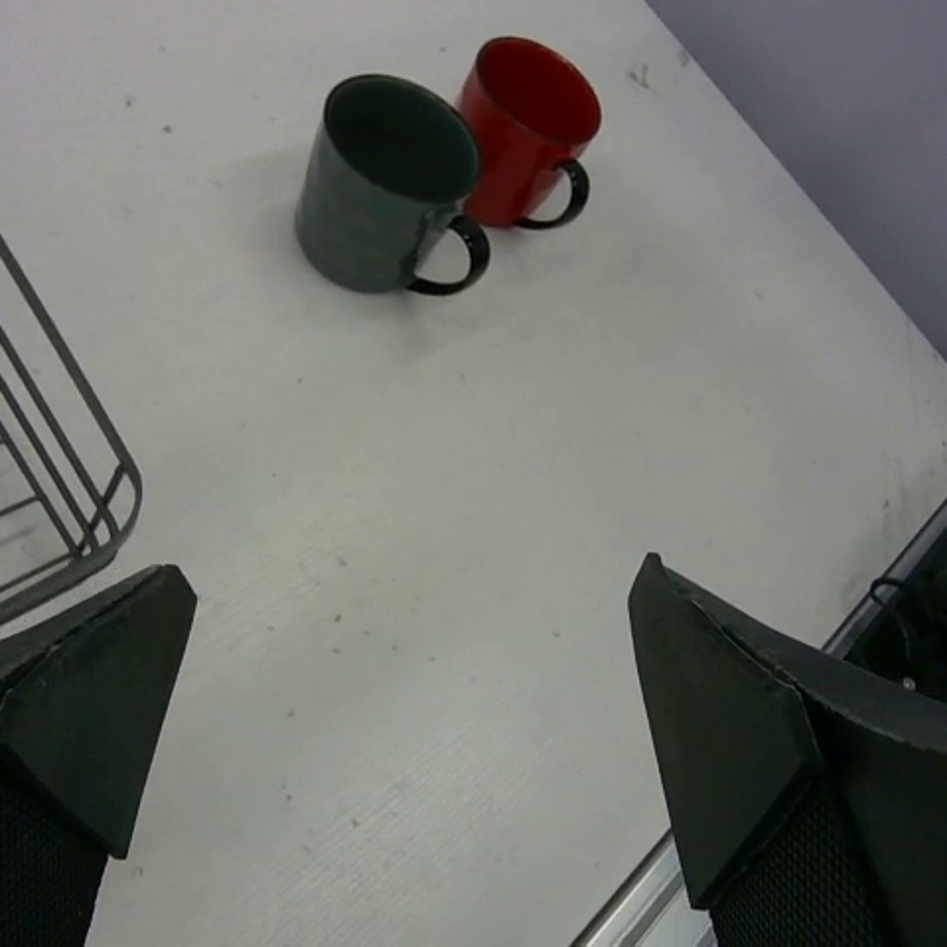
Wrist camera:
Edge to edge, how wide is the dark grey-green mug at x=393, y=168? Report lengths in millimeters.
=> 92 millimeters.
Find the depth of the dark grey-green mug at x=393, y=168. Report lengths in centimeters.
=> 46.6 centimeters.
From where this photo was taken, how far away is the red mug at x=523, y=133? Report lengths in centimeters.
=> 45.8 centimeters.
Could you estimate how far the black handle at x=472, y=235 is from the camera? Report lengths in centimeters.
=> 41.0 centimeters.
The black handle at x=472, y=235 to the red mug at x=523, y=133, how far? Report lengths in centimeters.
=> 9.6 centimeters.
